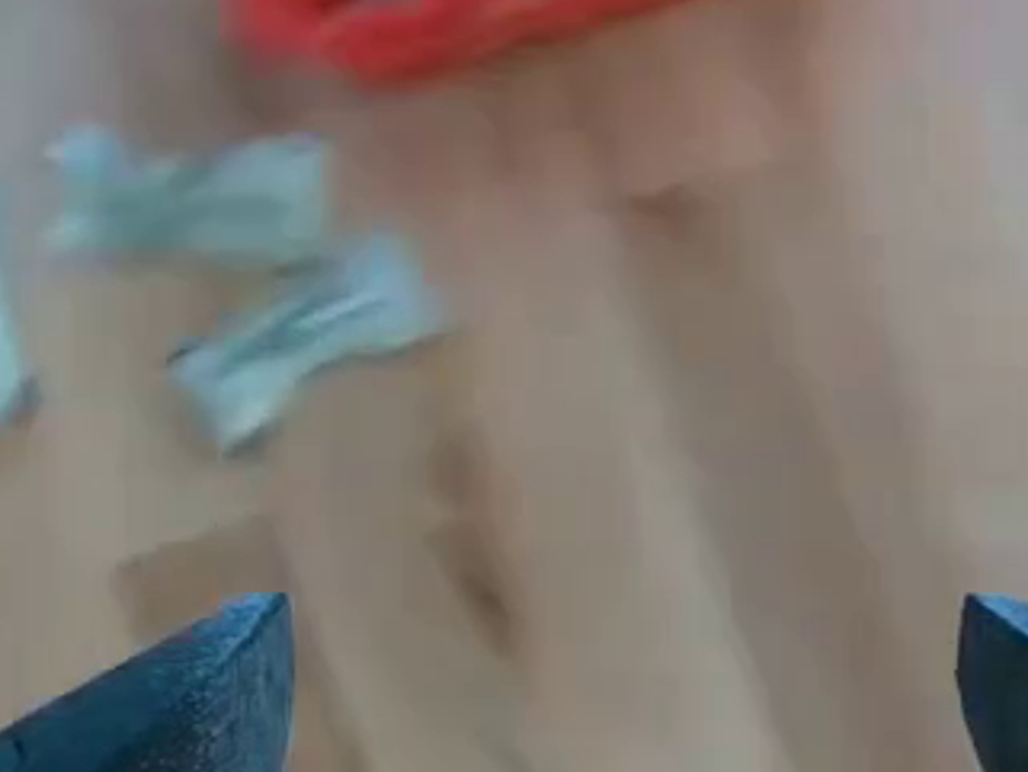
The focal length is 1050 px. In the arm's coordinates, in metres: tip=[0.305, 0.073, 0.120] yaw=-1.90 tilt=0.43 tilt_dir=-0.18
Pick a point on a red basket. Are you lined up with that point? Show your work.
Red basket: pixel (401, 36)
Spot straight below the gripper: (625, 573)
Offset right in the picture ≈ -0.043 m
Offset up in the picture ≈ 0.105 m
Picture right, in the arm's axes = (cos(yaw), sin(yaw)) = (cos(-1.90), sin(-1.90)) = (-0.323, -0.946)
Picture up, in the arm's axes = (-sin(yaw), cos(yaw)) = (0.946, -0.323)
Move = offset right × picture right + offset up × picture up = -0.043 × (-0.323, -0.946) + 0.105 × (0.946, -0.323) = (0.113, 0.007) m
Goal = tip + move = (0.305, 0.073) + (0.113, 0.007) = (0.418, 0.080) m
Length of the move = √(0.113² + 0.007²) = 0.113 m
Lined up (within 0.02 m)? 0.113 ≥ 0.02, so no
